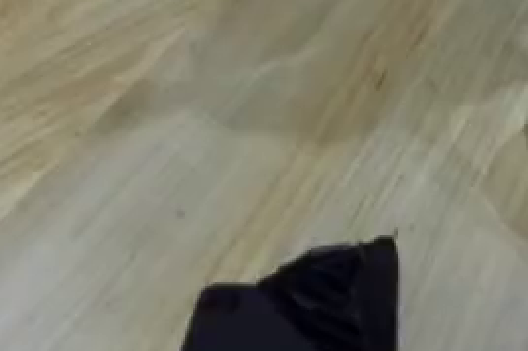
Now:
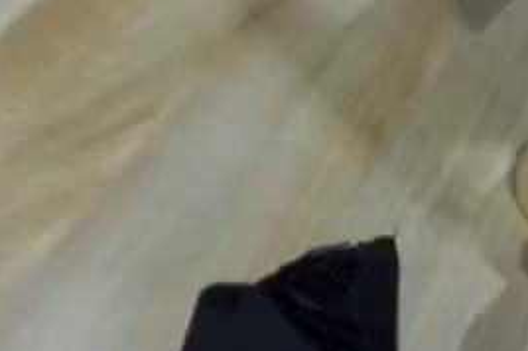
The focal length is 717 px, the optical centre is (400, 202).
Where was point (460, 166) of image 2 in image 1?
[472, 118]
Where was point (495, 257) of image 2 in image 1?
[511, 216]
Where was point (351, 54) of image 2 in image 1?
[352, 1]
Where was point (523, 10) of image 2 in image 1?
out of view
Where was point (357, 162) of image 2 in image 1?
[359, 114]
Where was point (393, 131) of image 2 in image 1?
[398, 81]
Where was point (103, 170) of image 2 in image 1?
[79, 121]
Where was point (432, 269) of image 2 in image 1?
[443, 227]
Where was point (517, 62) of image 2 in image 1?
out of view
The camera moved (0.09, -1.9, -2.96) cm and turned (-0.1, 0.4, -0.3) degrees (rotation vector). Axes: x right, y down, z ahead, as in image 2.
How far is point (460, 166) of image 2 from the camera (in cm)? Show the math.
Match in image 1: (472, 118)
Lens distortion: small
Without the rotation = (472, 118) rotated by (0.1, -0.4, 0.3) degrees = (467, 117)
Shift in y = 117 - 166 = -49 px
Pixels from centre = 117 - 202 = -85 px
Depth = (focal length * move down - pixels from centre * move ahead) / shift = (717 * (-1.9) - (-85) * (-2.96)) / (-49) = (-1362.3 - 251.6) / (-49) = -1613.9 / (-49) = 32.9 cm
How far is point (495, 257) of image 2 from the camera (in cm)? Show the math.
Match in image 1: (511, 216)
Lens distortion: small
Without the rotation = (511, 216) rotated by (0.1, -0.4, 0.3) degrees = (506, 215)
Shift in y = 215 - 257 = -42 px
Pixels from centre = 215 - 202 = 13 px
Depth = (focal length * move down - pixels from centre * move ahead) / shift = (717 * (-1.9) - 13 * (-2.96)) / (-42) = (-1362.3 - (-38.48)) / (-42) = -1323.82 / (-42) = 31.5 cm
